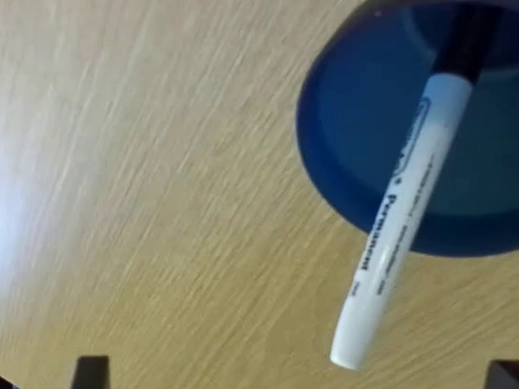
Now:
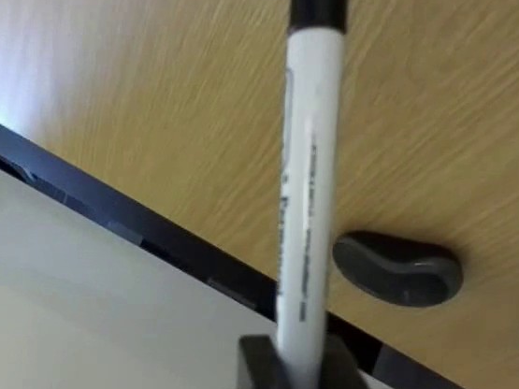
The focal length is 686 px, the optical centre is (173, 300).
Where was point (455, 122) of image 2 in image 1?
out of view
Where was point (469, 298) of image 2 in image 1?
out of view
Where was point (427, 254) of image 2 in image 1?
out of view
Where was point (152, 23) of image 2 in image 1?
[63, 268]
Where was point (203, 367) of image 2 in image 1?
out of view
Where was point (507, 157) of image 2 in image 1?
out of view
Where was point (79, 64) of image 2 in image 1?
out of view
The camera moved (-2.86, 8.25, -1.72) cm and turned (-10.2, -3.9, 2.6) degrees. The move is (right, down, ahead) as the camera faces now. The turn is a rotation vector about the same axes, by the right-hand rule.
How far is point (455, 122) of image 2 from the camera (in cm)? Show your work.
Same point in image 1: out of view, so can't triangulate
Estimated depth ≈ 39.9 cm
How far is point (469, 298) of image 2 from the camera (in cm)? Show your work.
Same point in image 1: out of view, so can't triangulate
Estimated depth ≈ 53.9 cm
